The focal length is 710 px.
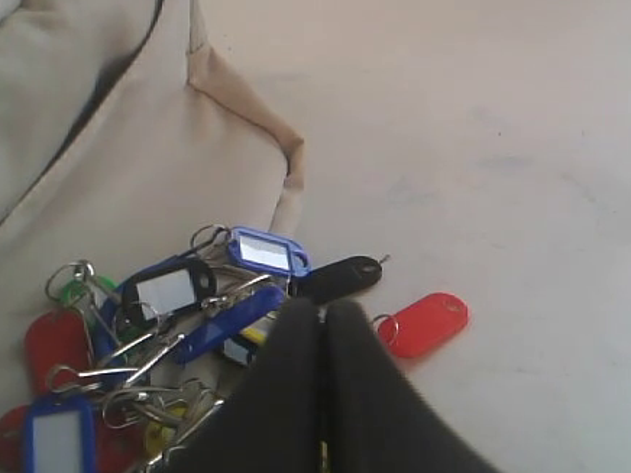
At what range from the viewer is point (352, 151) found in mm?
426

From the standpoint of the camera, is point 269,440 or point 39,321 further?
point 39,321

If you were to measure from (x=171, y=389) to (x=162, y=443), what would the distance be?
0.058 feet

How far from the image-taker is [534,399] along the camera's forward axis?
11.65 inches

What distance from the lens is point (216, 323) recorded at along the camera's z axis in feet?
0.911

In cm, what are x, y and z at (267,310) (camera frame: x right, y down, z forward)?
(-1.9, 2.9, 28.5)

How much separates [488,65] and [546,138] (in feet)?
0.304

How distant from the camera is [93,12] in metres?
0.230

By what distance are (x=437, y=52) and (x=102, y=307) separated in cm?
33.3

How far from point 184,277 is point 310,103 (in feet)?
0.715

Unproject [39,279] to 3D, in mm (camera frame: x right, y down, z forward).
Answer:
(-104, 16, 274)

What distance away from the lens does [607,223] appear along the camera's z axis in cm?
37.1

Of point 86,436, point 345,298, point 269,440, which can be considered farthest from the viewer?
point 345,298

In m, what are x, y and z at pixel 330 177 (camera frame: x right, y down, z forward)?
(0.009, -0.034, 0.408)

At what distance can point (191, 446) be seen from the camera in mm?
79

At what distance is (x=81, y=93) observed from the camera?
24.0cm

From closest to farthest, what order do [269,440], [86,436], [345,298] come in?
[269,440] < [86,436] < [345,298]

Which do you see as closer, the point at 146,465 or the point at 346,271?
the point at 146,465

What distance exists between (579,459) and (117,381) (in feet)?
0.560

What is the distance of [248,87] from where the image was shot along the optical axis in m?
0.379

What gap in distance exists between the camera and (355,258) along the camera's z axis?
0.352m

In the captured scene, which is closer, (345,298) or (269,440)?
(269,440)

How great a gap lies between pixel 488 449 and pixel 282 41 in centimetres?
35.5
